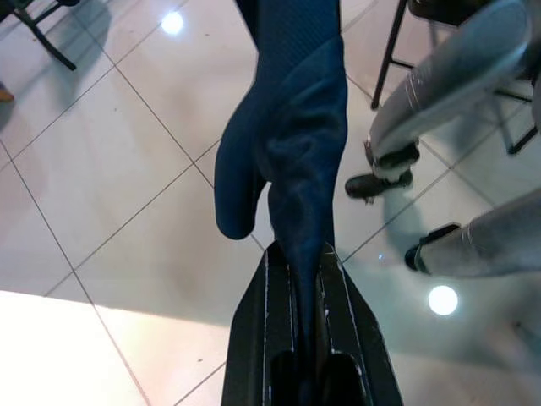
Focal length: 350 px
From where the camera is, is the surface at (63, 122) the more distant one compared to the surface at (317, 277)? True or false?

true

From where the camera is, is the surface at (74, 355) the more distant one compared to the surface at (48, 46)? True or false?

false

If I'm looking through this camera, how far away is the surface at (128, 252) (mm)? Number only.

1031

